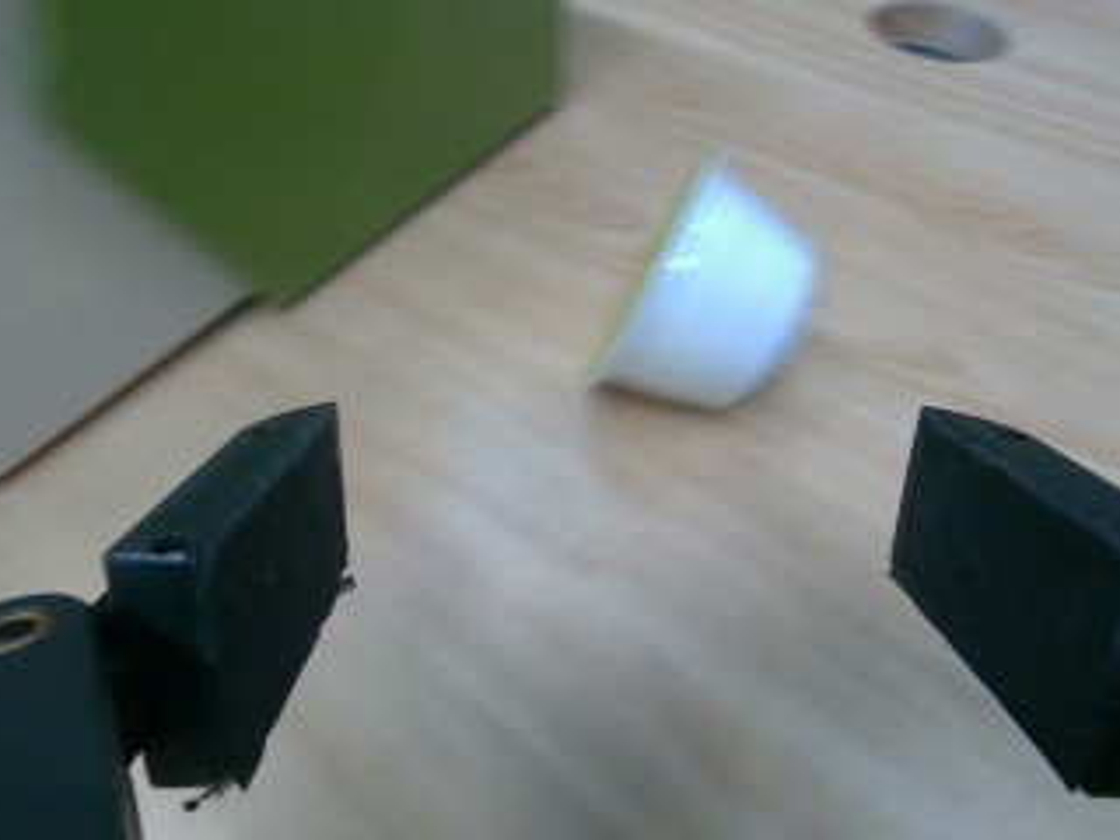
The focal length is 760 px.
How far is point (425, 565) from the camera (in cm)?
14.6
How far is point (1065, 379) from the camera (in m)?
0.174
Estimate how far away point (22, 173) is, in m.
0.126
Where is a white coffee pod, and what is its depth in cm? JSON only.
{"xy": [701, 341], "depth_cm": 15.2}
